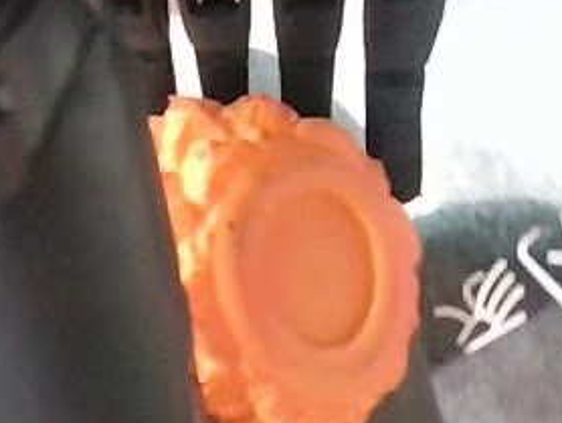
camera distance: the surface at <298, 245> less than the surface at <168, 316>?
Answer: no
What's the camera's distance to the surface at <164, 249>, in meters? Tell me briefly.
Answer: The surface at <164, 249> sits about 0.064 m away.
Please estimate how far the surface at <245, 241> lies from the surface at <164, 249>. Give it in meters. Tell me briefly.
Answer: Somewhere around 0.039 m.
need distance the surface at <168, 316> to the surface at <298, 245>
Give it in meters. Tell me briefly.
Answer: About 0.047 m, straight-line.
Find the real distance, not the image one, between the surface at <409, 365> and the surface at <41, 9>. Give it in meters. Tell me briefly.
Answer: 0.112 m
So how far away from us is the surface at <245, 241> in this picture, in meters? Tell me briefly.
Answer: 0.102 m from the camera.
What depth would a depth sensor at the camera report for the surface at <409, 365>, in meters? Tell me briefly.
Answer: I'd say 0.136 m.
